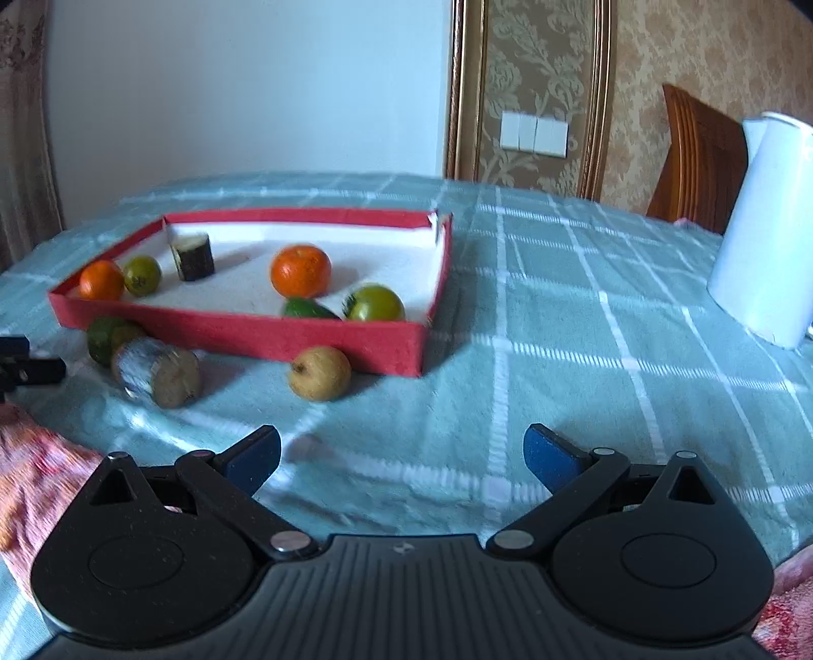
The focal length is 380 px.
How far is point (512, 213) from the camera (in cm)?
47.2
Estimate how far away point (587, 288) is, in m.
0.306
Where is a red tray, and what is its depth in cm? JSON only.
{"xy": [402, 251], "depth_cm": 33.7}
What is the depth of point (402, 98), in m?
0.792
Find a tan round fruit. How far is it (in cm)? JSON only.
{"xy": [320, 372], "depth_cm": 17.4}
